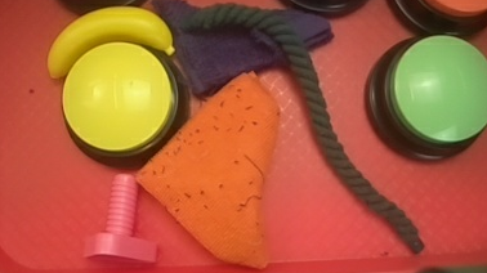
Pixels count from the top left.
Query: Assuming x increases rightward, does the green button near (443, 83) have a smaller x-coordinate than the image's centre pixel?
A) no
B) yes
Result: A
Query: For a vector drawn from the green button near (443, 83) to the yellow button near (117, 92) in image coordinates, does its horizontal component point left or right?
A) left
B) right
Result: A
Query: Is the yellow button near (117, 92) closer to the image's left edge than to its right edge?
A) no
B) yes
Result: B
